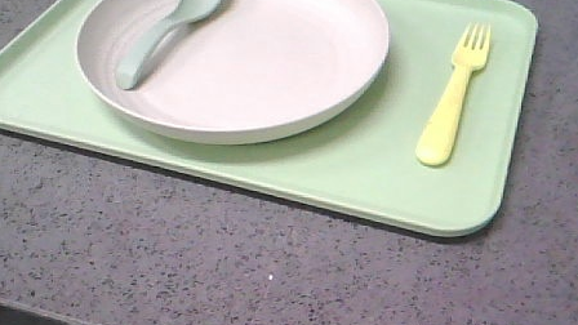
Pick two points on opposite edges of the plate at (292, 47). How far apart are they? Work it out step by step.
Physical size ≈ 21.8 cm
Opposite edges: (76, 49), (387, 49)
Size in the image = 387 − 76 = 311 px
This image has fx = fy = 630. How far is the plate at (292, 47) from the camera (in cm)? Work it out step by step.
Distance from the camera = focal length × physical size / size in the image = 630 × 21.8 / 311 = 44.2 cm
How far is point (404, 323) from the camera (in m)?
0.336
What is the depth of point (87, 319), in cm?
33.9
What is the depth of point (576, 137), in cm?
42.8
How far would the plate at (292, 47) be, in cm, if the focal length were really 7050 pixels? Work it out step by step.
Distance from the camera = focal length × physical size / size in the image = 7050 × 21.8 / 311 = 494.2 cm
